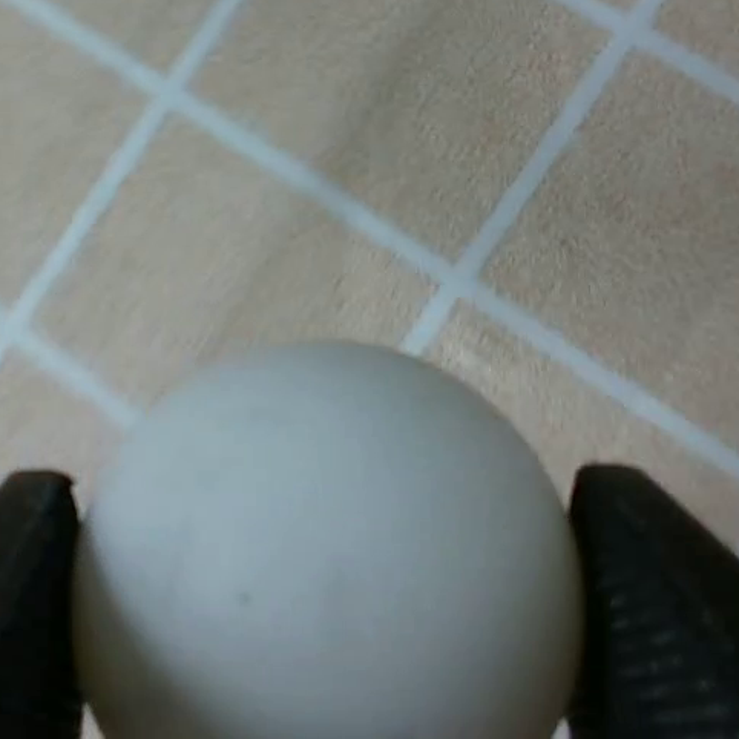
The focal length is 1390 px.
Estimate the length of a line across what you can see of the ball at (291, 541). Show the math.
Physical size ≈ 3.6 cm
Opposite edges: (80, 541), (572, 541)
Size in the image = 572 - 80 = 492 px
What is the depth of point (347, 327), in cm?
18.1
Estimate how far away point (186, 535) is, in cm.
9.5
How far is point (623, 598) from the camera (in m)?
0.100
